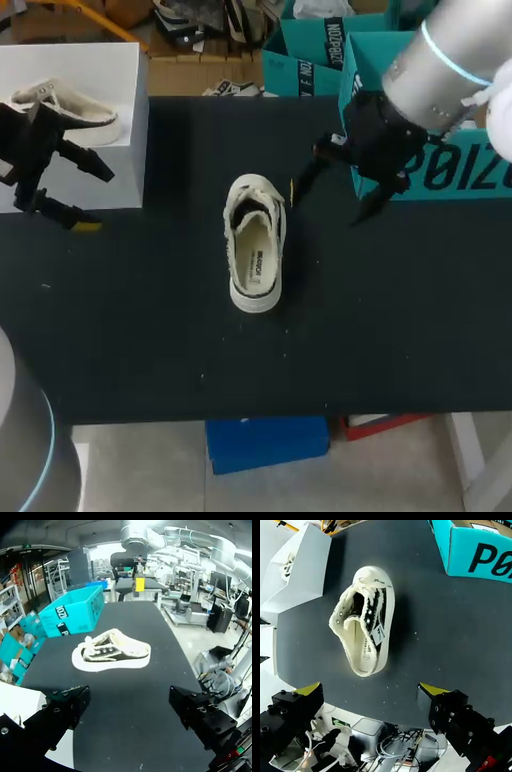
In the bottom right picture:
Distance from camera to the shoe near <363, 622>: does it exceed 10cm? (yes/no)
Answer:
Yes
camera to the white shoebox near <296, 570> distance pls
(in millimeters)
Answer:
Looks like 255mm.
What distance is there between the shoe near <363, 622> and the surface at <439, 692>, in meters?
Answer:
Roughly 0.163m in a straight line.
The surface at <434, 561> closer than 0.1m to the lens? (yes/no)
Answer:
No
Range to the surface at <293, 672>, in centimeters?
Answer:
Maybe 44.8cm.
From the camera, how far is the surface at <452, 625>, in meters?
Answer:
It's 0.250m away.
